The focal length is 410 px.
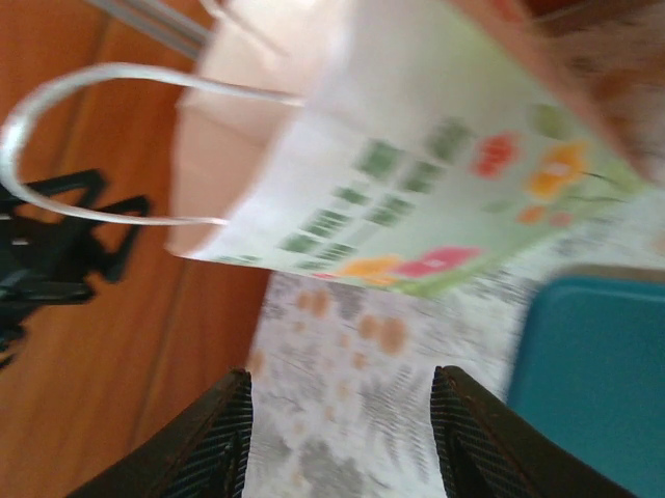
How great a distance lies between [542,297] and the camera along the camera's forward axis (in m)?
0.319

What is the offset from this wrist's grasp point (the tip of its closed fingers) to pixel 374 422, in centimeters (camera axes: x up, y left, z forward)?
(-14.8, -4.1, 33.1)

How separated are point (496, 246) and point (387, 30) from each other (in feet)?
0.636

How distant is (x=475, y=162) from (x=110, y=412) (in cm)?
64.6

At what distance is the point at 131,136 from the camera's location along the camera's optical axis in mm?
602

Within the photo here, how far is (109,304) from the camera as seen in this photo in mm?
598

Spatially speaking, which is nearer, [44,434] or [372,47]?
[372,47]

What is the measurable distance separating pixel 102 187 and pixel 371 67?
212 mm

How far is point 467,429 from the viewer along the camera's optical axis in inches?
2.90

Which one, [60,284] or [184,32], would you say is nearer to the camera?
[60,284]

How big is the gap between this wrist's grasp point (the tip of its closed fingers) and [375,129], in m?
0.120

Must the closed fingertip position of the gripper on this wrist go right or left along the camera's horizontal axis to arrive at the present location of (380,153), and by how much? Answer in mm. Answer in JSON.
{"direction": "right", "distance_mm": 20}

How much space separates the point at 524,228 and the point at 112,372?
60.5 centimetres

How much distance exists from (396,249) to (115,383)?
551 millimetres

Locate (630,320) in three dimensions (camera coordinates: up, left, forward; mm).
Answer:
(-46, -201, 271)

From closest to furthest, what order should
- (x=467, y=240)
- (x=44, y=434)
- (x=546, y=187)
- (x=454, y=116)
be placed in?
(x=454, y=116) → (x=546, y=187) → (x=467, y=240) → (x=44, y=434)

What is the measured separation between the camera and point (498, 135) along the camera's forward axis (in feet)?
0.675

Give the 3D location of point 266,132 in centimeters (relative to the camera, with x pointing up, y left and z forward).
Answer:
(9.4, 5.3, 31.5)

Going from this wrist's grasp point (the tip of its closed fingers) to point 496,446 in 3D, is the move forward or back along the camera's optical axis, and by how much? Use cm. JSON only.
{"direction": "back", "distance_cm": 3.5}

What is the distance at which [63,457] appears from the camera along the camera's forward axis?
58.1 cm

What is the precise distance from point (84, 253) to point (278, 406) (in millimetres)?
344

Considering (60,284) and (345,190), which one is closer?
(345,190)

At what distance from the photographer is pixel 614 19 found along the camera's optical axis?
339mm

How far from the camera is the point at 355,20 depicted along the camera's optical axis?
0.145 meters

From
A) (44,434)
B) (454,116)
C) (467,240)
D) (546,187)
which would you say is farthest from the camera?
(44,434)

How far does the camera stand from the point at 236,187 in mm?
288

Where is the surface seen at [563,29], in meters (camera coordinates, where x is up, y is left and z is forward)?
(0.209, -0.215, 0.374)
